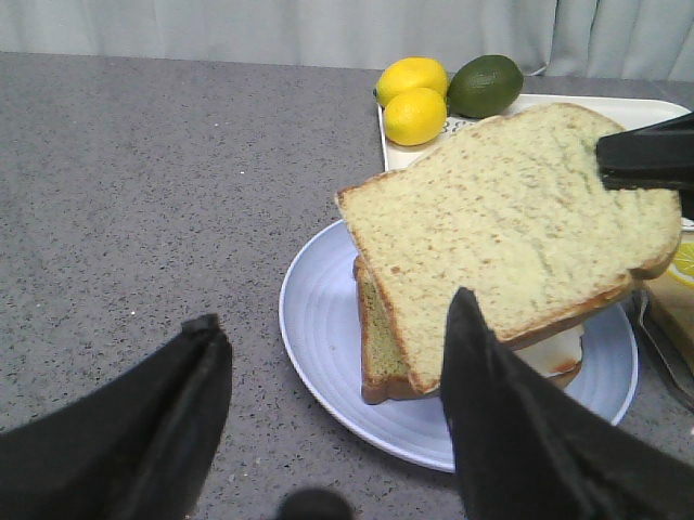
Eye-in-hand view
[request] From where this photo was taken, how far away is the point at [527, 438]?
[reply] Around 81 millimetres.
[request] Find the depth of the point at [605, 391].
[reply] Around 316 millimetres.
[request] Estimate depth: the point at [26, 117].
[reply] Around 580 millimetres.
[request] depth from camera for the point at [64, 417]
[reply] Around 72 millimetres.
[request] How much distance lies between the point at [26, 117] and the point at [605, 391], point to point?
[reply] Around 606 millimetres.
